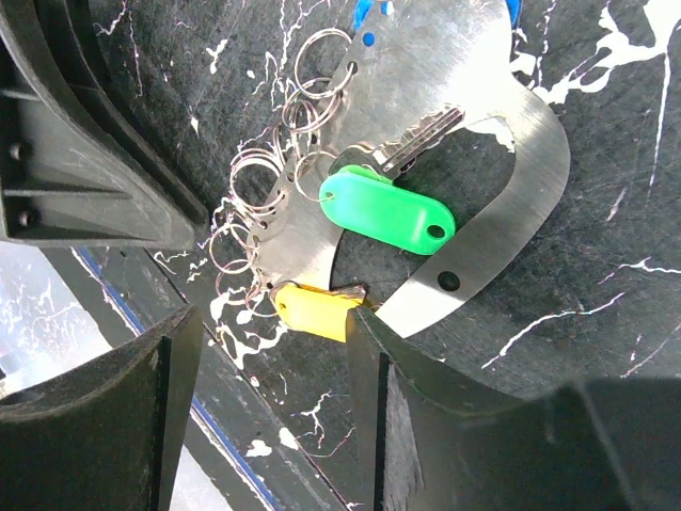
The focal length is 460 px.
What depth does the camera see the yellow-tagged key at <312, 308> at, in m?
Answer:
0.20
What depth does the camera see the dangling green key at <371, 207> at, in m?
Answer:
0.16
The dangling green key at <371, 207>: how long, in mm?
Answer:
47
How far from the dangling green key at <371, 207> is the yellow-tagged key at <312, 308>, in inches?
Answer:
2
